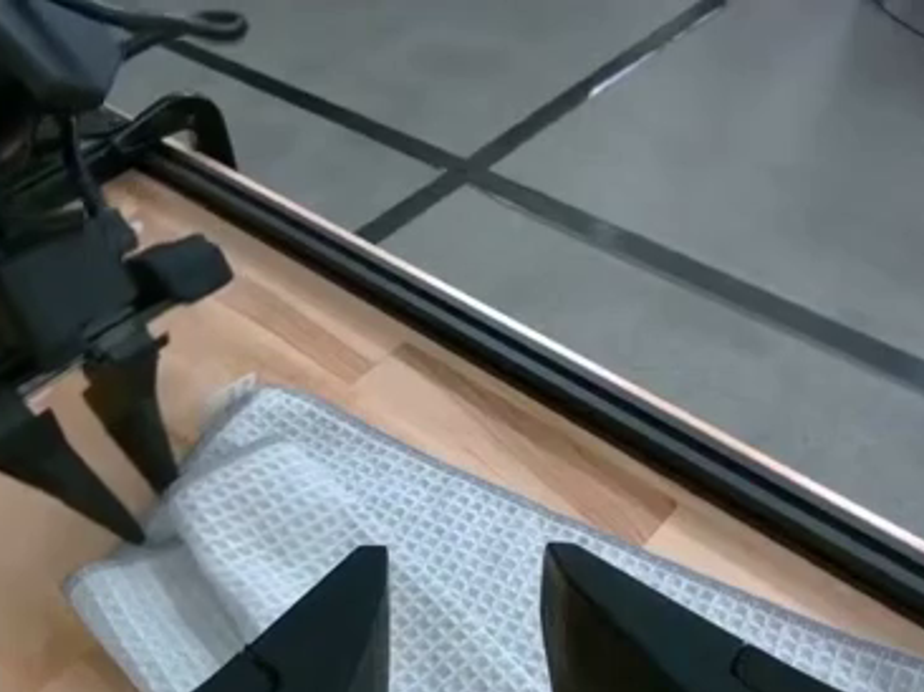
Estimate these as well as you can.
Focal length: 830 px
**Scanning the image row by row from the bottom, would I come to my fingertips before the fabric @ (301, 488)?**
Yes.

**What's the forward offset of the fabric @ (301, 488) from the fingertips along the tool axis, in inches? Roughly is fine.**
10 inches in the pointing direction.

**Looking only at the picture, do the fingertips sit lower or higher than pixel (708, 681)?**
The fingertips are higher in the picture.

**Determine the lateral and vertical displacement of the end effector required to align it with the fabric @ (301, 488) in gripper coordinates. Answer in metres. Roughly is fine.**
Shift 0.06 metres left and 0.09 metres down.

